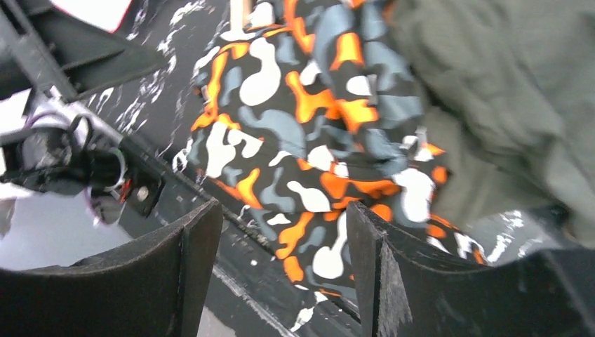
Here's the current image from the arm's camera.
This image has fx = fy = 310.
Query: Using depth, how far is pixel (176, 313) from pixel (422, 88) in cm?
Result: 24.8 cm
Query: Pixel (422, 88): less than 10 cm from camera? True or false?
Result: false
Query: How far is pixel (261, 270) from where the picture was taken in cm?
Result: 38.1 cm
Query: Quick one: depth of pixel (89, 92) in cm?
Result: 23.6 cm
Query: Pixel (176, 313) is how far from the camera in cm?
Result: 9.2 cm
Query: Is pixel (180, 58) more remote from the camera than pixel (15, 88)? True or false?
Result: true
